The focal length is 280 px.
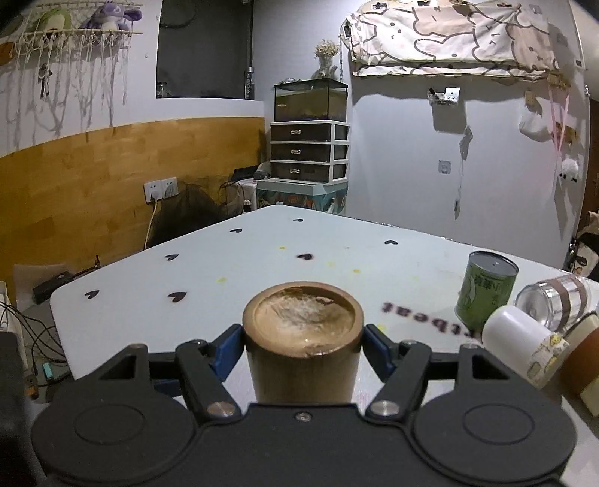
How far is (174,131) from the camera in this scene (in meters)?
1.06

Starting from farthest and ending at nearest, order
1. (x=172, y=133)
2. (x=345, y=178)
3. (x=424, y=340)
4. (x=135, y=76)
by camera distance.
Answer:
(x=345, y=178), (x=172, y=133), (x=135, y=76), (x=424, y=340)

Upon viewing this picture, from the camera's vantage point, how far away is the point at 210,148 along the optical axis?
1.25 meters

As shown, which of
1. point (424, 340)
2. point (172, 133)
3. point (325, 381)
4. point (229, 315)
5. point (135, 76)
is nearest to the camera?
point (325, 381)

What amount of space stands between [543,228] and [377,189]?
80.6 cm

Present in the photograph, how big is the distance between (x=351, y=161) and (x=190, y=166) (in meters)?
0.78

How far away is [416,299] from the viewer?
0.38 m

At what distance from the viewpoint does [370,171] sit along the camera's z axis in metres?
1.26

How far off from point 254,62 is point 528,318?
1.78 m

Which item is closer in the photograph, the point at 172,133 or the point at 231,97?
the point at 172,133

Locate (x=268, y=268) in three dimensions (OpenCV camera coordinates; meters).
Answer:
(-0.063, 0.014, 0.470)

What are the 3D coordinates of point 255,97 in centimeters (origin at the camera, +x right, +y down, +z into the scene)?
(-30.4, -97.4, 144.5)

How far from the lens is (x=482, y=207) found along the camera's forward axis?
1000mm

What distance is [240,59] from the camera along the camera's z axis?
1293 mm

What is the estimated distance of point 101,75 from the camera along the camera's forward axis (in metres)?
0.68

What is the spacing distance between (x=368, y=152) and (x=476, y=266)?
3.490 feet

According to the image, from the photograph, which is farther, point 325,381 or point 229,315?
point 229,315

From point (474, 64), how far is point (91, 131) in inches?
59.96

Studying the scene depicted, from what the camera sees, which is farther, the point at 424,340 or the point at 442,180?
the point at 442,180

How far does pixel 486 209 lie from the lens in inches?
39.14

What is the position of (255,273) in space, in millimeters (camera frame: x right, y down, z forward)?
(-83, 21, 451)

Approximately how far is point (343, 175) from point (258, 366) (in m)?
1.28

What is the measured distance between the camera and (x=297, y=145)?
1.17 m
